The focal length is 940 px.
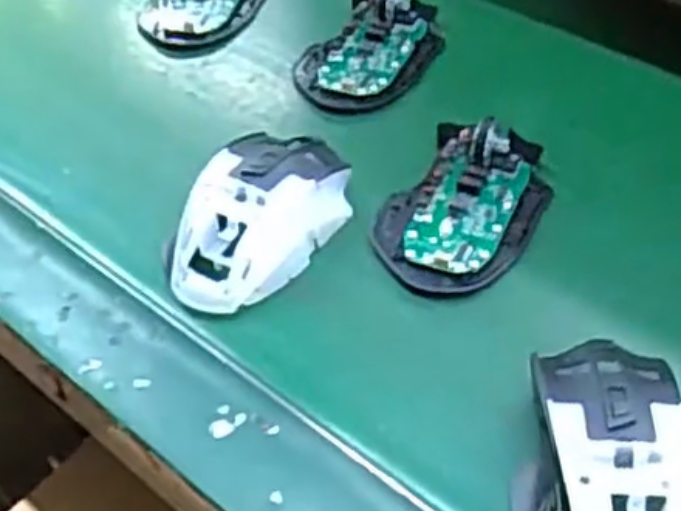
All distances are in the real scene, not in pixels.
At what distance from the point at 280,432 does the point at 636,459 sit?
0.475 feet

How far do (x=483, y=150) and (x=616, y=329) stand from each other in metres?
0.118

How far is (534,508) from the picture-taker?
355 millimetres

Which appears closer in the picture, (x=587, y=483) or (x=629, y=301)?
(x=587, y=483)

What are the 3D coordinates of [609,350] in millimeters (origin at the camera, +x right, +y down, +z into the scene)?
(115, 41, 401)

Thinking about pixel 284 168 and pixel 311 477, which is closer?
pixel 311 477

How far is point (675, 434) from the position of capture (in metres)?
0.355

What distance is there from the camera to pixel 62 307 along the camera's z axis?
45.0 cm

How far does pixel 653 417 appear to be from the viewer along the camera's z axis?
356 mm

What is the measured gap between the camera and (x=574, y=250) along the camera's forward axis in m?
0.464

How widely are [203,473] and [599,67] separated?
35.8 cm

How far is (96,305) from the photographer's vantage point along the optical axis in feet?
1.473

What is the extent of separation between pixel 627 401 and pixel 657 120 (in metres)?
0.235

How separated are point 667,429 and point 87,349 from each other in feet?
0.829

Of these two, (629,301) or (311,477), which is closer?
(311,477)

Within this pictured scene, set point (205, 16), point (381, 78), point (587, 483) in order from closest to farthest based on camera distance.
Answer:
point (587, 483)
point (381, 78)
point (205, 16)

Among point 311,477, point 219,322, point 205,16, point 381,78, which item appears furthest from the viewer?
point 205,16

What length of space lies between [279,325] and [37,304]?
11.8cm

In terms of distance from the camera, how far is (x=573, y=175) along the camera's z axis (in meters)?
0.499

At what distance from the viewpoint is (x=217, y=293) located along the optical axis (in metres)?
0.443

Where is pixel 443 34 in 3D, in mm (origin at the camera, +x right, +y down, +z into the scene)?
(65, -139, 596)

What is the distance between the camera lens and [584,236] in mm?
469

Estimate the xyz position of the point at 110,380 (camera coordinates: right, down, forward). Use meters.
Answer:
(-0.103, 0.056, 0.420)
